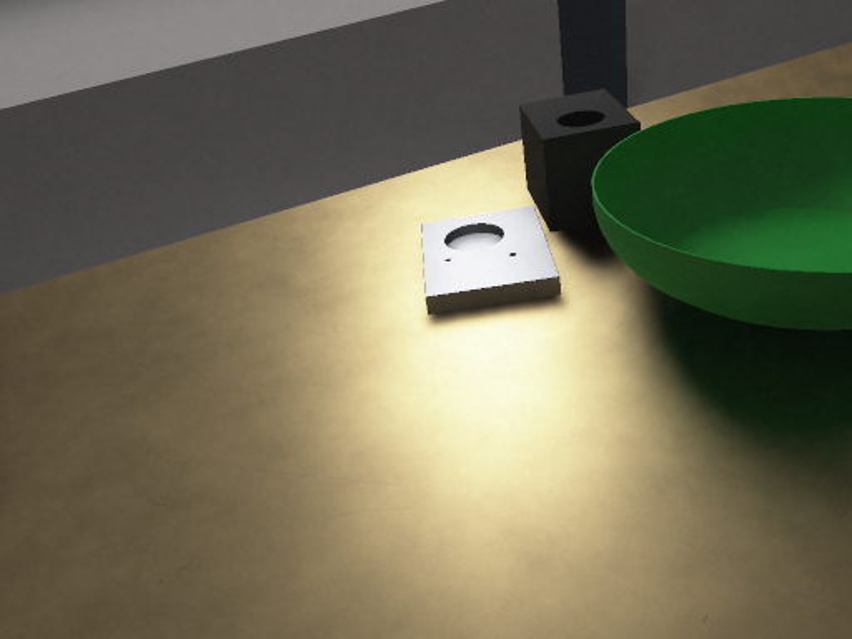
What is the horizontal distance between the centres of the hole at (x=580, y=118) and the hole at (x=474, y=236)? 10.4 cm
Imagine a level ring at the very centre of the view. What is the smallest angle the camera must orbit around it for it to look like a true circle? 58°
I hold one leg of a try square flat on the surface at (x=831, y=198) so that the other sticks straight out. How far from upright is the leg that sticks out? 27°
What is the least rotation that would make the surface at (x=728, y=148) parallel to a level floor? 59°
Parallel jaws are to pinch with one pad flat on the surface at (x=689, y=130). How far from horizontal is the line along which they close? 7°
